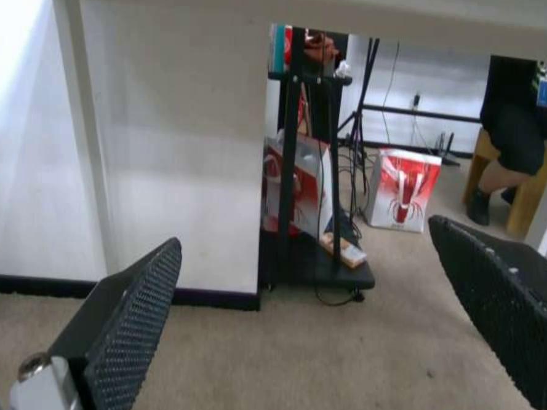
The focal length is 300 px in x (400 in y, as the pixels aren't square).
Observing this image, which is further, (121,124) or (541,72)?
(541,72)

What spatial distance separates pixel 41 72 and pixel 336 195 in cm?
87.0

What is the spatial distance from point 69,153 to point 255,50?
1.805 ft

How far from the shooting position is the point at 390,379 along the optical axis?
0.82m

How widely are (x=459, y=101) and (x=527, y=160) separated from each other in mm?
1600

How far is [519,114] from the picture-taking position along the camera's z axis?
4.990 ft

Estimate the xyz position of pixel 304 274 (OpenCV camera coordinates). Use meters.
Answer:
(0.112, 0.182, 1.030)

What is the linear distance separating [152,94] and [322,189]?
572mm

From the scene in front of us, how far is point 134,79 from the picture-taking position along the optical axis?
76.6 centimetres

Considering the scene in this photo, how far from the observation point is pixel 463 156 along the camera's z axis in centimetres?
294.3

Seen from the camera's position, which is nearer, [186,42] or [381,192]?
[186,42]

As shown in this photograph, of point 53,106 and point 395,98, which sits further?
point 395,98

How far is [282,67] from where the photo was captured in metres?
0.96

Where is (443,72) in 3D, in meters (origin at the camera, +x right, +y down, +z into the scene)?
(1.588, -0.920, 2.733)

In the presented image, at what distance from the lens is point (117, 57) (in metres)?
0.75

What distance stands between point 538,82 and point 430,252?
974 mm

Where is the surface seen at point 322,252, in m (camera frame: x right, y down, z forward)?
(0.192, 0.140, 1.138)

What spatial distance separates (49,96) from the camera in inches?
30.47

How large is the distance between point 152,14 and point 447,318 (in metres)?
1.16

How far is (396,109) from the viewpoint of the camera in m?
2.59

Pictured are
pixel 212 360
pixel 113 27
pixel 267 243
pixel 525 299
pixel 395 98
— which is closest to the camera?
pixel 525 299

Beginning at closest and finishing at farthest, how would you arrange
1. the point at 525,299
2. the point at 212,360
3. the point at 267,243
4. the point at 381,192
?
the point at 525,299
the point at 212,360
the point at 267,243
the point at 381,192

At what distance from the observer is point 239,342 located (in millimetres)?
873
